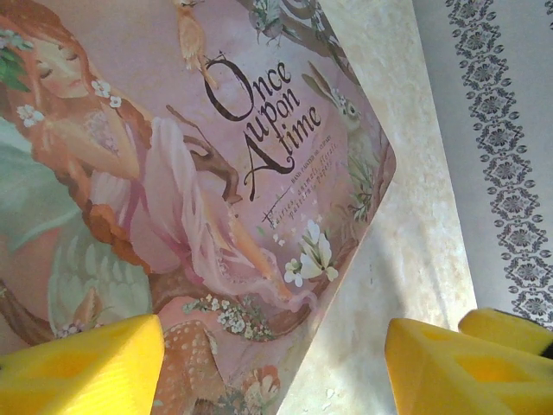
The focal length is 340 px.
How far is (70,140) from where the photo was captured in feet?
0.317

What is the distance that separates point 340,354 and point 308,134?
0.211 meters

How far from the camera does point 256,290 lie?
0.441 feet

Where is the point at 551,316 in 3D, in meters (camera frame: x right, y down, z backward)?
(0.471, 0.177, -0.564)

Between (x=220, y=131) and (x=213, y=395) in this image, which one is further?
(x=220, y=131)

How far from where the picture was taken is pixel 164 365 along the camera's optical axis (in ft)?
0.339

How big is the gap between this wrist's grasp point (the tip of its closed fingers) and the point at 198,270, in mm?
38

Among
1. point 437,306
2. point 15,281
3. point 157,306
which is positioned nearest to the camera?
point 15,281

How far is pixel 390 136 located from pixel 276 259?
360 millimetres

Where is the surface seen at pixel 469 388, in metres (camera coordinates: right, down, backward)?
(0.035, 0.031, -0.059)

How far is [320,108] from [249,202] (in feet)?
0.265

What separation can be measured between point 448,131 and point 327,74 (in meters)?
0.549

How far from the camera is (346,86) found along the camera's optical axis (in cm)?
21.1

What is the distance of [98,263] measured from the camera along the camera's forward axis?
0.314 ft

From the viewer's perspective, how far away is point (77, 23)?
104mm

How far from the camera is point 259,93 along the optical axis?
157mm

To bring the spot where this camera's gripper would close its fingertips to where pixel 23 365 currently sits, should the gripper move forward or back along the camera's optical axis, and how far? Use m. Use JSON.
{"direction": "back", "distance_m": 0.028}

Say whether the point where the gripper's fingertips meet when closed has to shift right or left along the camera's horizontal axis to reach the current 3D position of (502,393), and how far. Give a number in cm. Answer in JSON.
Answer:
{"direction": "right", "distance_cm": 3.9}

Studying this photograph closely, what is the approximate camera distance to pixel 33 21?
0.313 feet

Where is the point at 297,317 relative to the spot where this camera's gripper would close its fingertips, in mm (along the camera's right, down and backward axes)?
(11, 12, -54)

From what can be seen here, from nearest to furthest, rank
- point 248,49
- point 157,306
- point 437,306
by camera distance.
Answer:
point 157,306 → point 248,49 → point 437,306

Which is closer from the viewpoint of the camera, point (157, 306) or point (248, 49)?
point (157, 306)

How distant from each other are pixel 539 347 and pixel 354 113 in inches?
8.26

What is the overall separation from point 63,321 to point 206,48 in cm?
11.1

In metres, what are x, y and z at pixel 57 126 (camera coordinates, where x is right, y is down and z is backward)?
(-0.060, -0.024, -0.095)

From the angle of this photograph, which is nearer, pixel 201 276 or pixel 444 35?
pixel 201 276

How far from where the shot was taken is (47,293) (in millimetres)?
86
